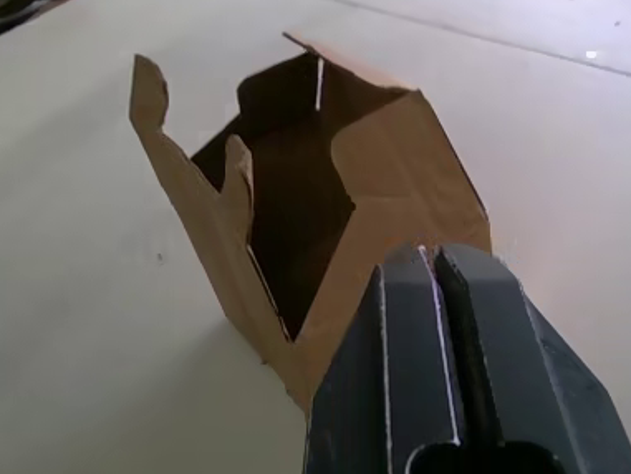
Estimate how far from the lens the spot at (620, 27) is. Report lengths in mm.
332 millimeters.

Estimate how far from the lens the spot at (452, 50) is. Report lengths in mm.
376 millimeters.

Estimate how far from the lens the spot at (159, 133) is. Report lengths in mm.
207 millimeters.

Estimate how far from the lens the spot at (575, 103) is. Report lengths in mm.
301 millimeters.

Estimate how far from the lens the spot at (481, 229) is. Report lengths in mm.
163 millimeters.

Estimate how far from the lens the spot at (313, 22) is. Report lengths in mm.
464 millimeters.

